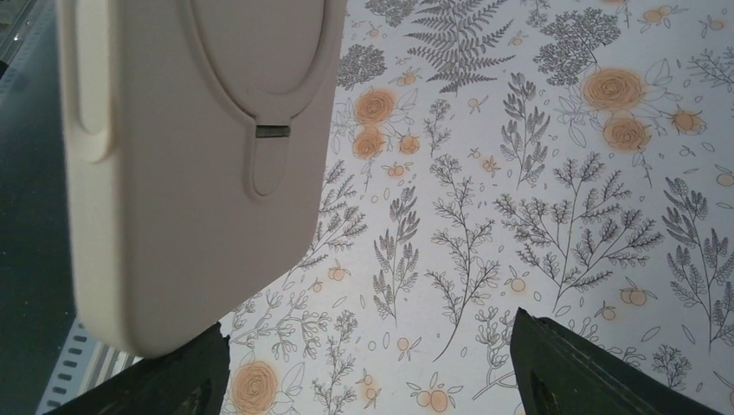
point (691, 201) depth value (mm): 241
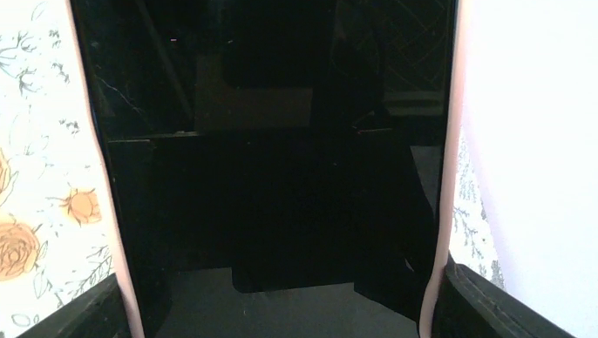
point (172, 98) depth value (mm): 76
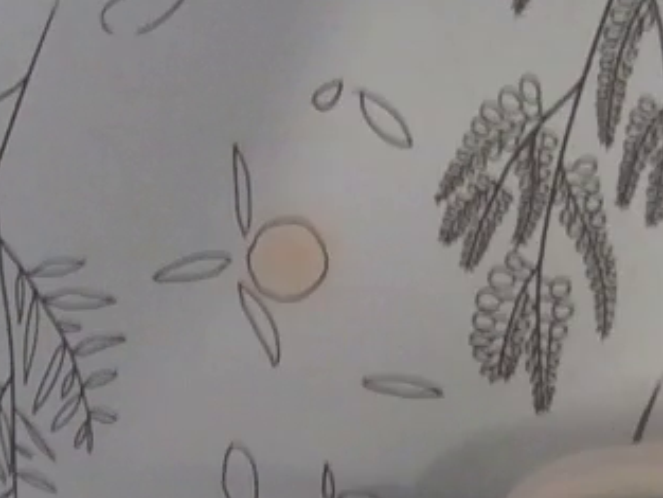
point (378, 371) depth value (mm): 99
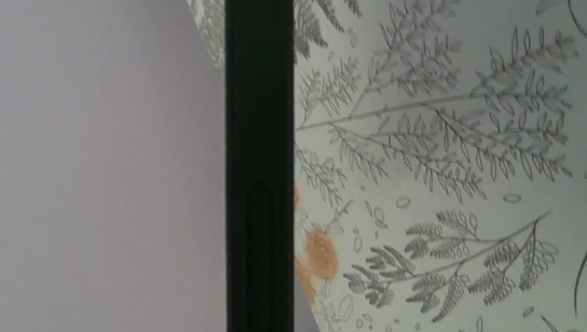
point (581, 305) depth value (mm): 135
